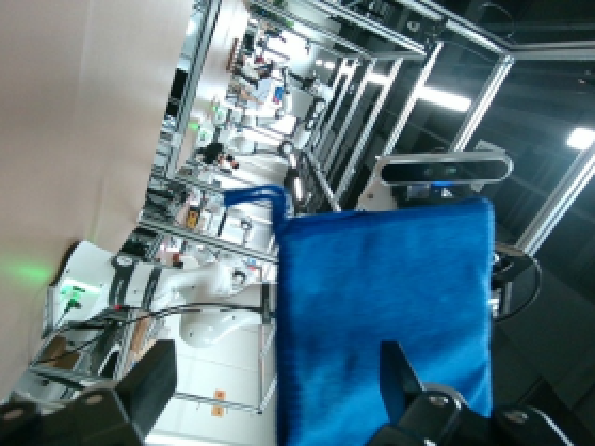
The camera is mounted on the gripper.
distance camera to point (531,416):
9.7 cm.
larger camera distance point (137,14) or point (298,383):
Point (137,14).
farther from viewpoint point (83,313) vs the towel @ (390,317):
Point (83,313).
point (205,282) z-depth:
93.0 cm.
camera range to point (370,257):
18.8 cm.
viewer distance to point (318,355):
18.2 cm.
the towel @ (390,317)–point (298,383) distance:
5.8 cm.
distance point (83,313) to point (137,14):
70.3 cm.
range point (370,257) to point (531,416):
10.1 cm.
